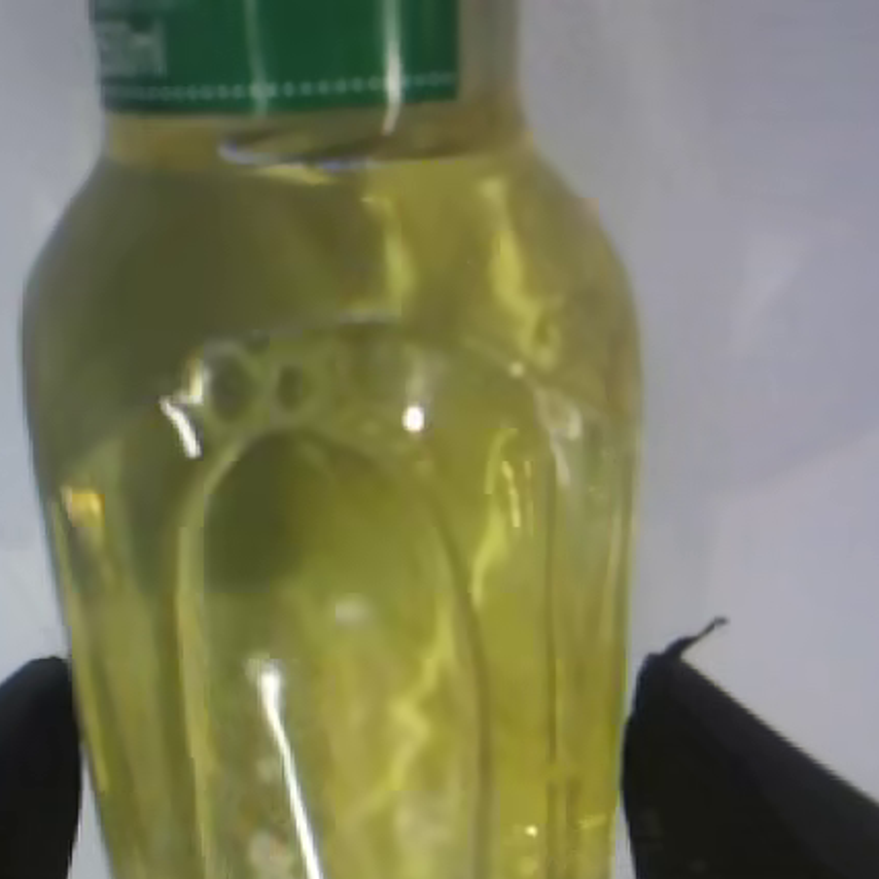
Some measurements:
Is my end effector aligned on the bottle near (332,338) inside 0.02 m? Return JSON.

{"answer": false}

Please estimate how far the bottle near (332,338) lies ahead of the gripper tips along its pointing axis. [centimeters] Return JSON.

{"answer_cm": 2.6}

